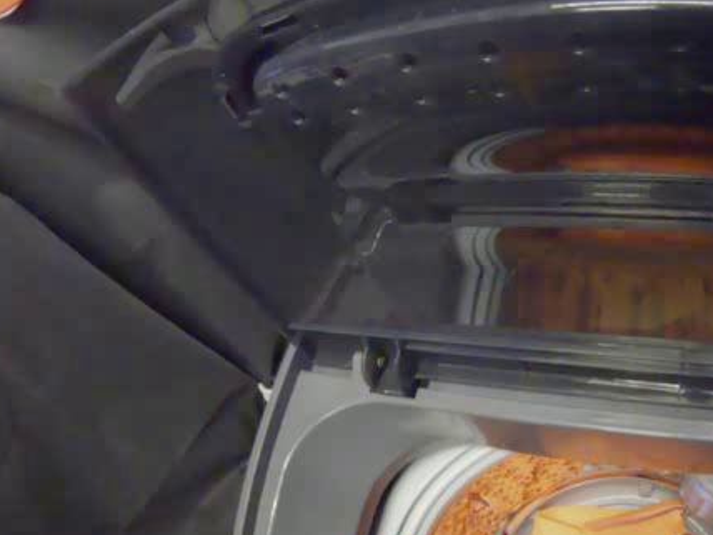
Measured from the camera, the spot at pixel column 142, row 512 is 40.4 in away.
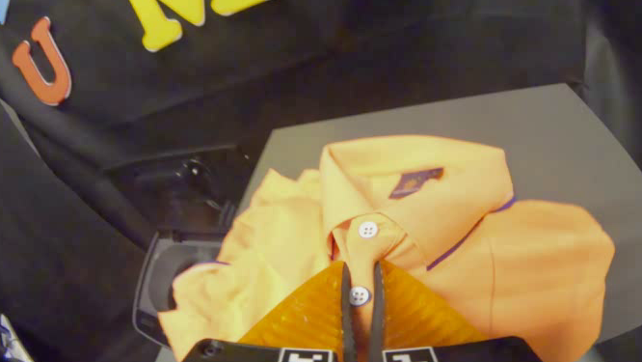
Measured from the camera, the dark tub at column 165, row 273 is 22.9 in away.
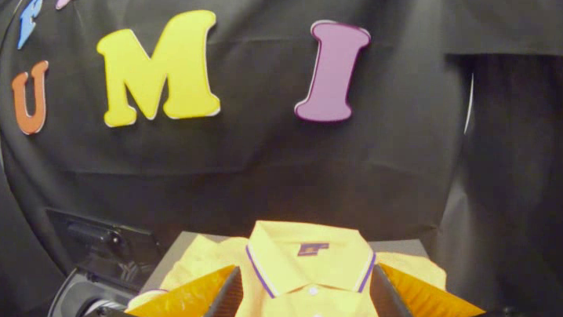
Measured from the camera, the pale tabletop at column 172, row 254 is 12.3 in away.
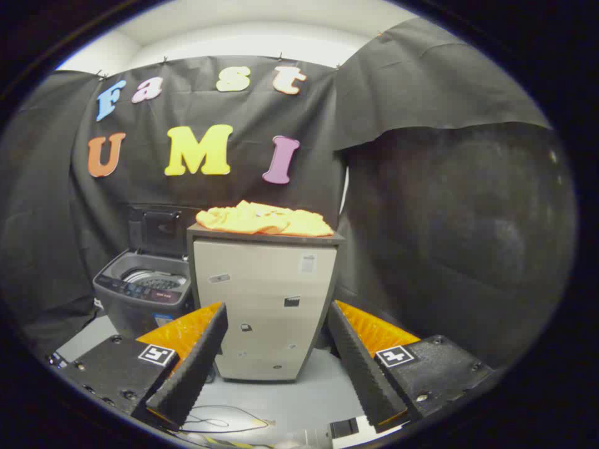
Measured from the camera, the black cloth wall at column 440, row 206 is 19.2 in away.
